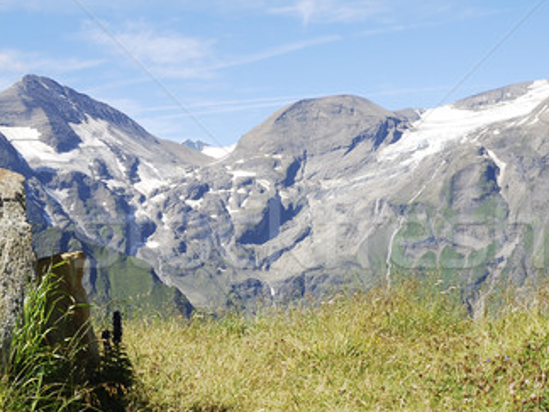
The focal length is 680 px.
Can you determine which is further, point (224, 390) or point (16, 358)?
point (224, 390)

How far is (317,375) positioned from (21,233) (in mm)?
4411

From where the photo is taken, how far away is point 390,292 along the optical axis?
12575 mm

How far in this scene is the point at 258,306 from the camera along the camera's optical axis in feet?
45.8

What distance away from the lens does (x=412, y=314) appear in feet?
38.6

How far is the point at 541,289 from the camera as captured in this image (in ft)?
36.7

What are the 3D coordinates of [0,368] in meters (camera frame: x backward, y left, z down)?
(-7.20, 2.85, 1.71)

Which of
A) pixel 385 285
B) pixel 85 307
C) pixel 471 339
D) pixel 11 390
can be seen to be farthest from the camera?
pixel 385 285

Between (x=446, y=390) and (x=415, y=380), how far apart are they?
0.66 meters

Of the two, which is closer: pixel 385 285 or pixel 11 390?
pixel 11 390

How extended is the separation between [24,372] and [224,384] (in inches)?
114

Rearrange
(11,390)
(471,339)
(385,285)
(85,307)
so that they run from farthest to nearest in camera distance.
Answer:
1. (385,285)
2. (471,339)
3. (85,307)
4. (11,390)

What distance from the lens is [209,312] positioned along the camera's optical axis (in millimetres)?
14097

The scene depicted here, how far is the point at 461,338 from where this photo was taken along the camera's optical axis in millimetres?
10541

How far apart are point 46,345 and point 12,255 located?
1090 millimetres

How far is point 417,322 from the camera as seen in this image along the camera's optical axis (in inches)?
457

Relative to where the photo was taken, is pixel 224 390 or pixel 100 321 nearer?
pixel 224 390

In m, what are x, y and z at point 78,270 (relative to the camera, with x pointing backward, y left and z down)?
(-8.83, 2.50, 0.83)

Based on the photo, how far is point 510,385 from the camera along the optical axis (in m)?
7.77

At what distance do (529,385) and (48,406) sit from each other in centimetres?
549

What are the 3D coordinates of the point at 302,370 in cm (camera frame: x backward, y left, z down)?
(-990, -42, 242)

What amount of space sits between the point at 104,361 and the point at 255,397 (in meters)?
2.01

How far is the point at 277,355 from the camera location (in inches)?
424
